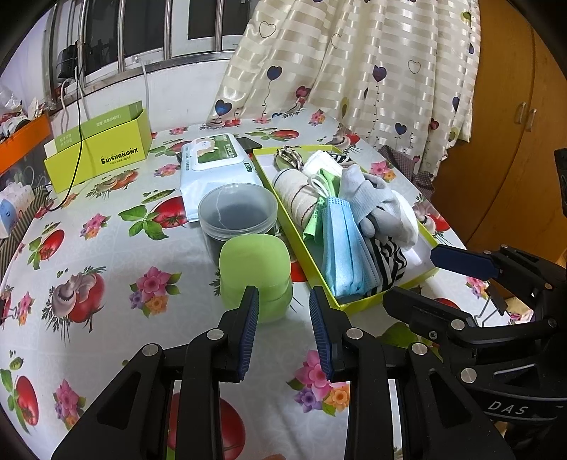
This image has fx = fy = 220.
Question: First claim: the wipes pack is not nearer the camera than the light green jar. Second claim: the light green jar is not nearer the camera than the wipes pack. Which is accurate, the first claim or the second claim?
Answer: the first claim

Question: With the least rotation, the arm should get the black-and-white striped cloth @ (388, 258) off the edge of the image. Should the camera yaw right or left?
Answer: left

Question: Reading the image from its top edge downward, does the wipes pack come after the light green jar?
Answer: no

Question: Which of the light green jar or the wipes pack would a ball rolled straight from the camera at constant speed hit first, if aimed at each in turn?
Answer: the light green jar

